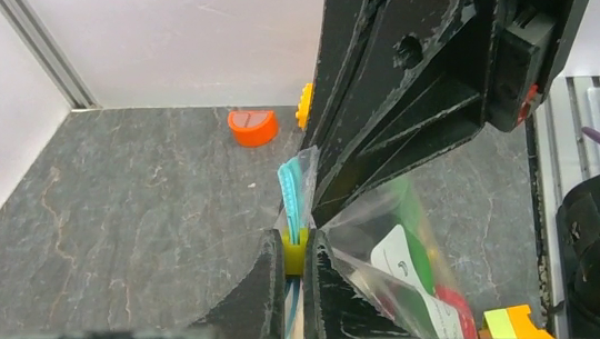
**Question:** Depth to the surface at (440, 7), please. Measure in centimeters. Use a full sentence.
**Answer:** In camera coordinates, the surface at (440, 7) has a depth of 11.5 cm.

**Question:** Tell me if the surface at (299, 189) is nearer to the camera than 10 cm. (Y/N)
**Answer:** N

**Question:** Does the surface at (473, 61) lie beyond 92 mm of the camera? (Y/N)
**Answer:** Y

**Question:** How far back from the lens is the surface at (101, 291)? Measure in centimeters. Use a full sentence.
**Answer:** Looking through the camera, the surface at (101, 291) is about 55.3 cm away.

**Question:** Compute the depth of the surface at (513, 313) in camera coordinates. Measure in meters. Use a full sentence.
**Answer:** The surface at (513, 313) lies at roughly 0.407 m from the camera.

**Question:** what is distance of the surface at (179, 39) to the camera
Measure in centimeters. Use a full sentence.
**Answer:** From the viewpoint of this photo, the surface at (179, 39) is 70.8 cm away.

